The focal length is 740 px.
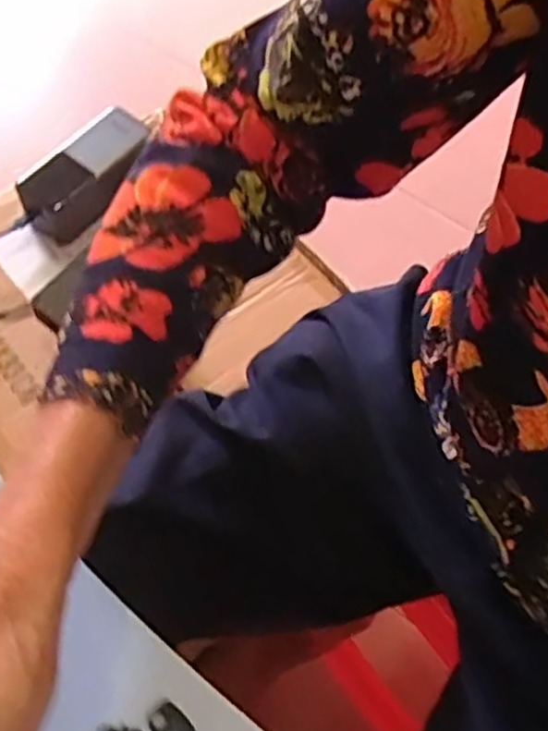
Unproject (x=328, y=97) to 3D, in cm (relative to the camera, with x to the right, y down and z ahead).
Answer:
(2.2, -11.0, 29.8)

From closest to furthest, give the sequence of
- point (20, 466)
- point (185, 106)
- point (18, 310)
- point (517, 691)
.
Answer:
point (20, 466) < point (185, 106) < point (517, 691) < point (18, 310)

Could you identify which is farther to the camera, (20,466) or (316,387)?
(316,387)

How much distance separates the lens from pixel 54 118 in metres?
2.102

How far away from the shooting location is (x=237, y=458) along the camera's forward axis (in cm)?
46.6

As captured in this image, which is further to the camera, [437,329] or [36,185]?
[36,185]

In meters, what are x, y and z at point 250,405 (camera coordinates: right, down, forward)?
(-0.015, 0.026, 0.492)

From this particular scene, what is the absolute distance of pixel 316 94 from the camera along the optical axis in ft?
0.975

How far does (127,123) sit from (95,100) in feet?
5.450

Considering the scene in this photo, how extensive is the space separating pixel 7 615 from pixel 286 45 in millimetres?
235

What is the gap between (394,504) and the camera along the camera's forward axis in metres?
0.466

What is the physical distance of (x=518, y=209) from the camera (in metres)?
0.293

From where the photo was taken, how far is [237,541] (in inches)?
17.85

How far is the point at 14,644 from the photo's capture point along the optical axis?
0.746 ft

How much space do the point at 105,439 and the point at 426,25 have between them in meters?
0.192

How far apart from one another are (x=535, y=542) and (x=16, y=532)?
0.835ft

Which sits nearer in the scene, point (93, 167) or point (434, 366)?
point (434, 366)

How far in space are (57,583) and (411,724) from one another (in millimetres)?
726

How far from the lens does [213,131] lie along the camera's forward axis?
1.030ft

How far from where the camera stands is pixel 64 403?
267mm

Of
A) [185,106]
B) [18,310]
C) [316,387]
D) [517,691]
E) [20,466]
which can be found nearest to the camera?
[20,466]

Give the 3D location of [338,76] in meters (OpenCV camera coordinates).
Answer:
(0.026, -0.117, 0.292)
